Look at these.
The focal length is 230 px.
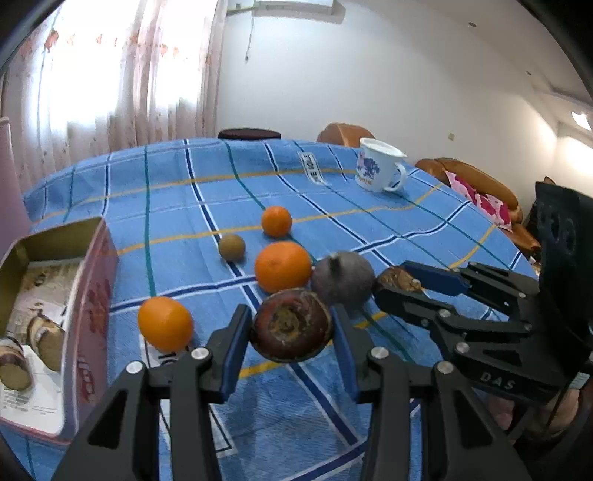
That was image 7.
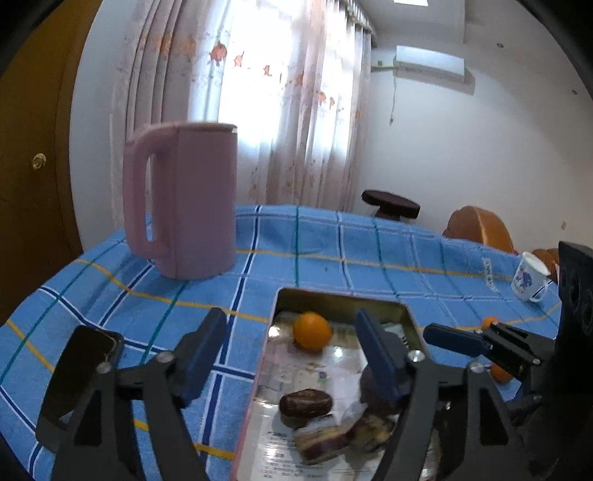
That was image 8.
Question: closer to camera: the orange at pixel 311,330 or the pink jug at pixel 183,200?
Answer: the orange

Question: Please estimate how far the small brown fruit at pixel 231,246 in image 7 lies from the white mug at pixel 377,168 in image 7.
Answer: ~34.7 cm

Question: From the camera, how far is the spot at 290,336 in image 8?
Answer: About 23.1 cm.

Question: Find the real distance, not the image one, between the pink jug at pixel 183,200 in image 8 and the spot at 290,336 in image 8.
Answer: ~20.4 cm

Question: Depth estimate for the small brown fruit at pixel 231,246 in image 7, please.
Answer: 20.2 cm, roughly.

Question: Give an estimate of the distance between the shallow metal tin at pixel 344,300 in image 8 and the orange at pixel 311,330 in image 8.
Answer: It's about 5.7 cm.

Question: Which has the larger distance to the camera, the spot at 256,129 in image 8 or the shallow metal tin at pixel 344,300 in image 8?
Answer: The spot at 256,129 in image 8.

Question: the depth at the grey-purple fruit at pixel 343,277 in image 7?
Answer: Looks like 15.7 cm.

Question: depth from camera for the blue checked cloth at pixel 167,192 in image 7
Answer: Close to 30.6 cm.

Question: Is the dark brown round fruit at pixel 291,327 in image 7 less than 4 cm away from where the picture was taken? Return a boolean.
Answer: false

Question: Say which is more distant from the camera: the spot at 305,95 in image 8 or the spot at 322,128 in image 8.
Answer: the spot at 322,128 in image 8

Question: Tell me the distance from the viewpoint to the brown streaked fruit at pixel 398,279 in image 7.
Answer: That's 14.1 cm.

